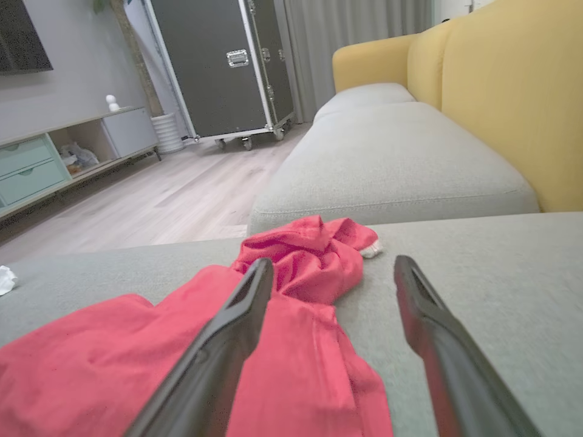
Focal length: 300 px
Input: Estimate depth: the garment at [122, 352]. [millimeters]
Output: 202mm
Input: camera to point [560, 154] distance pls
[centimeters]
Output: 45.0cm
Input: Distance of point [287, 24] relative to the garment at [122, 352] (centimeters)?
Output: 360.8cm
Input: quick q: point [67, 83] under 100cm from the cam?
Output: no
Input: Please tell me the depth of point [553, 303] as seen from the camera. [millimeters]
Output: 201mm
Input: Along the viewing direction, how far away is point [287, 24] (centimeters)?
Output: 317.5cm
